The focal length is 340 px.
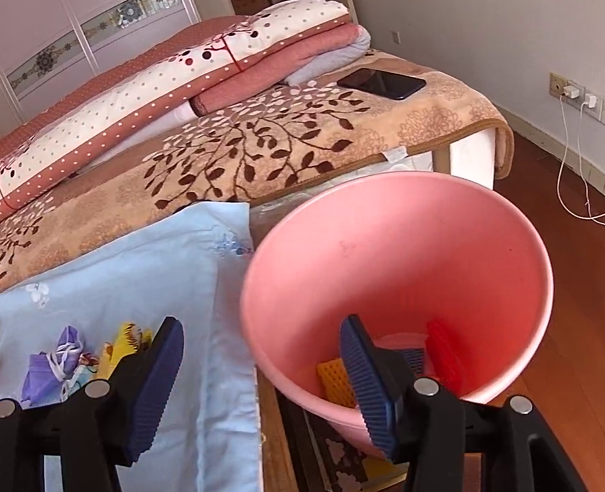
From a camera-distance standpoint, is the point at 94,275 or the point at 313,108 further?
the point at 313,108

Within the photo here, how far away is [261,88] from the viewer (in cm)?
60.4

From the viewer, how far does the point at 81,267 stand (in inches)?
14.16

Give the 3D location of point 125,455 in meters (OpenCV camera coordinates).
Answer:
(-0.038, 0.047, 0.057)

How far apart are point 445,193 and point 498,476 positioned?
25.7cm

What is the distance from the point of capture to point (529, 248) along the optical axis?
202 mm

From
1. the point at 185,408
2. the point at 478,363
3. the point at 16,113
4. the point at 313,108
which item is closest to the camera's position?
the point at 185,408

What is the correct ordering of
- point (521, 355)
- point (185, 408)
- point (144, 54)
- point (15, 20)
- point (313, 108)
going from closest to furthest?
point (521, 355), point (185, 408), point (313, 108), point (144, 54), point (15, 20)

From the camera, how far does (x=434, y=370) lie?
1.176ft

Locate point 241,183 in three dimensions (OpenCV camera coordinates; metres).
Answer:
(-0.079, -0.082, 0.433)

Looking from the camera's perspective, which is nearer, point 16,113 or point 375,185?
point 375,185

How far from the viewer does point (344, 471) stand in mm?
320

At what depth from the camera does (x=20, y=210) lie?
58.7 centimetres

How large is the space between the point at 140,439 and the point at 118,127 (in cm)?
63.7

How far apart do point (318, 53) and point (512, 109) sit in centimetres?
109.9

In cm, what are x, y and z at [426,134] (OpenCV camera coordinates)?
(17.8, -15.4, 43.6)

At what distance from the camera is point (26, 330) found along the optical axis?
0.31 metres

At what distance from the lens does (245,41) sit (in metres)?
0.52

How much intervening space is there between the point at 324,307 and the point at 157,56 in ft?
4.61

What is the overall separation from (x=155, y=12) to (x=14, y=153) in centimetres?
199.0

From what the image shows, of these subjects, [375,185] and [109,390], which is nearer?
[109,390]

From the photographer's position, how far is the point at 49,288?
352 mm

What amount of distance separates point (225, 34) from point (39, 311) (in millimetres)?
557
